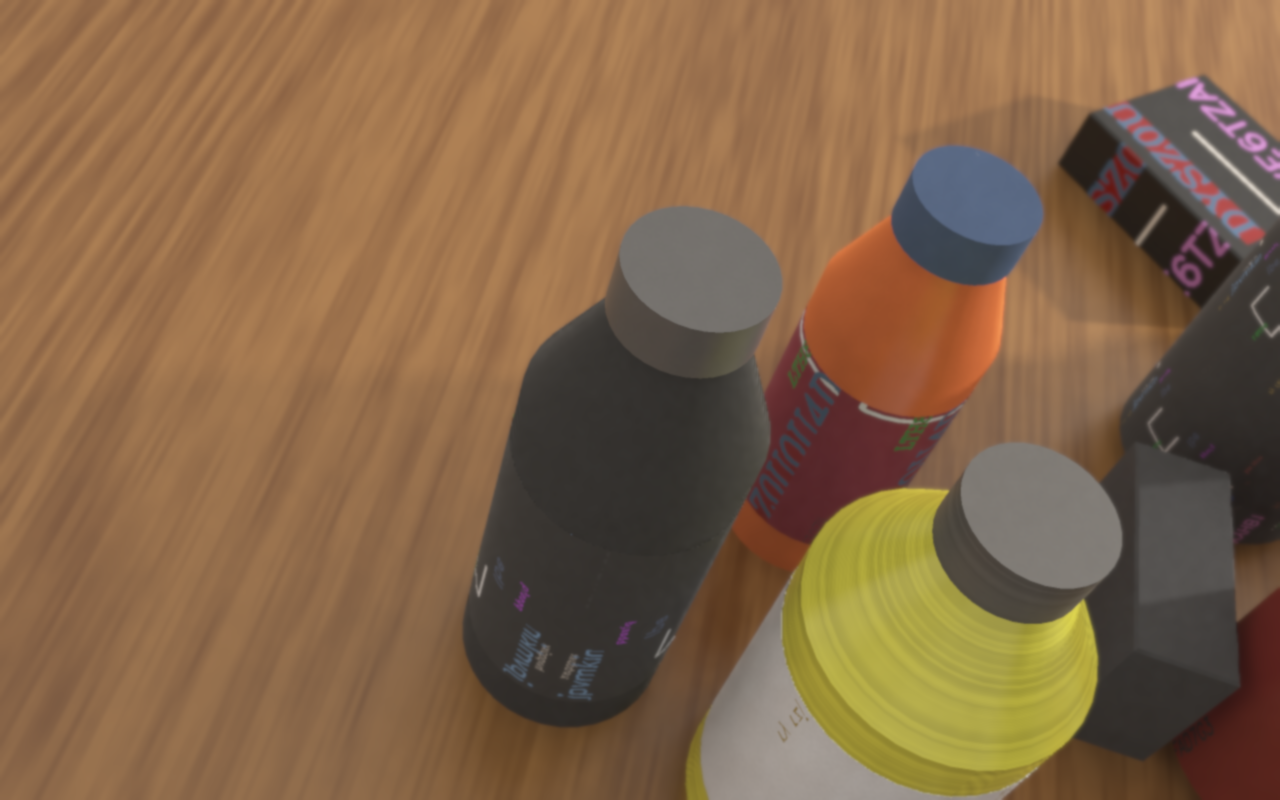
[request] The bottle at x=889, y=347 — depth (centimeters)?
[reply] 30.9 cm.
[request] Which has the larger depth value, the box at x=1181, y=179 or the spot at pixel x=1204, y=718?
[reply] The box at x=1181, y=179.
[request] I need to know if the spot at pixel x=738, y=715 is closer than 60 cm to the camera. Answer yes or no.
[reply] Yes.
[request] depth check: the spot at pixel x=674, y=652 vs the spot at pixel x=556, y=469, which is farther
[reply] The spot at pixel x=674, y=652.
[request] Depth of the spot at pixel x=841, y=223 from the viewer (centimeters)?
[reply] 47.0 cm.
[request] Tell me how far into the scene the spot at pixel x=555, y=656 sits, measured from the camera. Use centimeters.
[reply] 30.8 cm.
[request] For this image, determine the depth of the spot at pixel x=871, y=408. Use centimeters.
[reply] 32.1 cm.
